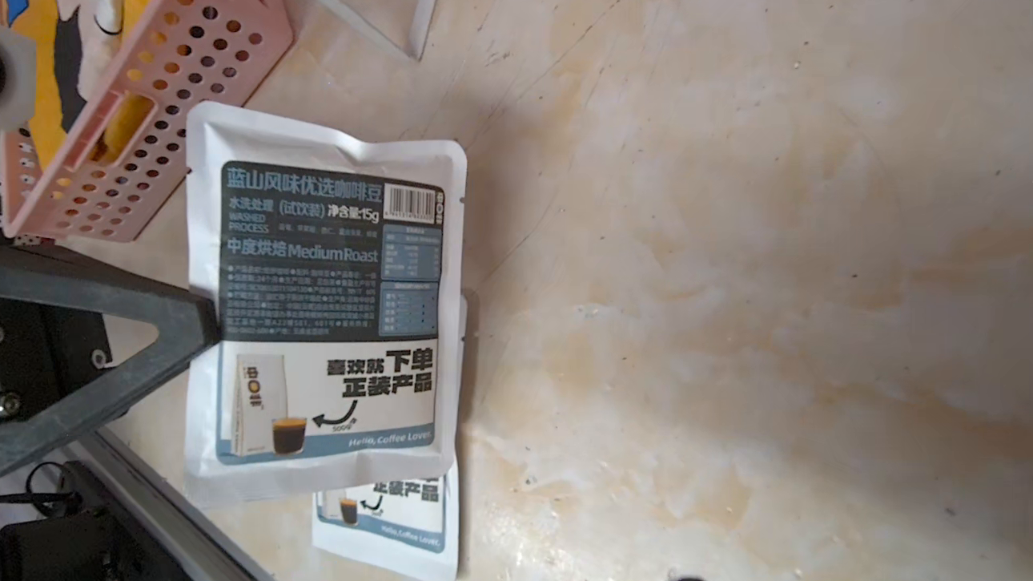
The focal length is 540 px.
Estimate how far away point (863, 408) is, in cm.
17.0
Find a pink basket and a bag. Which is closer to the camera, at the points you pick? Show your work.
Pink basket: at (211, 34), depth ~ 32.9 cm
Bag: at (323, 218), depth ~ 18.9 cm
Depths: 18.9 < 32.9
Closer: bag
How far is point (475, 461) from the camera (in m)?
0.247
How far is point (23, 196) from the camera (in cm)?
40.9
